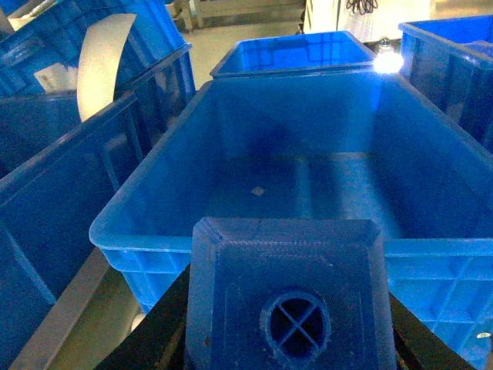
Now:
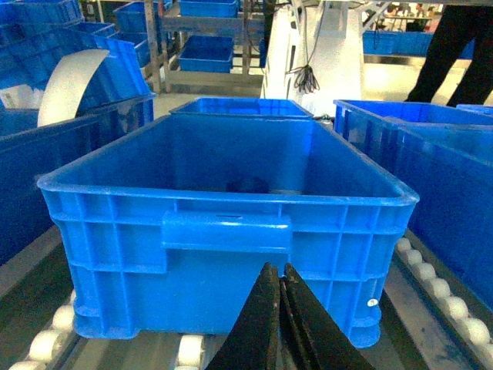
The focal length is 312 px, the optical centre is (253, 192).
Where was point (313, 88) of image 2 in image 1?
[370, 6]
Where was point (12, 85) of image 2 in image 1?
[46, 65]
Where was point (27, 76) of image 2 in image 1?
[58, 54]
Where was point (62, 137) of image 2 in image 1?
[105, 127]
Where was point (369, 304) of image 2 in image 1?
[479, 336]
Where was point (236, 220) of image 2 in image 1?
hidden
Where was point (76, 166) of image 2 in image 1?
[126, 196]
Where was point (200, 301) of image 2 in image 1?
hidden
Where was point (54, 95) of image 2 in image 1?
[88, 78]
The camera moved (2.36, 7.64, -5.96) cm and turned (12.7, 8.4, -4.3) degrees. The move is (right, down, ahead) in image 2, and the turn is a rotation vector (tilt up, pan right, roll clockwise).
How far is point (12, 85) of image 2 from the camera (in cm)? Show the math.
In image 1: (46, 65)
Lens distortion: small
With the camera's turn undone = (46, 65) rotated by (-12.7, -8.4, 4.3) degrees = (0, 114)
Shift in y = 114 − 85 = 29 px
Pixels from centre = 114 − 192 = -78 px
Depth = (focal length × move down − pixels from centre × move ahead) / shift = (312 × 7.64 − (-78) × (-5.96)) / 29 = (2383.68 − 464.88) / 29 = 1918.8 / 29 = 66.2 cm
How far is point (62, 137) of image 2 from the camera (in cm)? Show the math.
In image 1: (105, 127)
Lens distortion: small
With the camera's turn undone = (105, 127) rotated by (-12.7, -8.4, 4.3) degrees = (52, 181)
Shift in y = 181 − 137 = 44 px
Pixels from centre = 181 − 192 = -11 px
Depth = (focal length × move down − pixels from centre × move ahead) / shift = (312 × 7.64 − (-11) × (-5.96)) / 44 = (2383.68 − 65.56) / 44 = 2318.12 / 44 = 52.7 cm
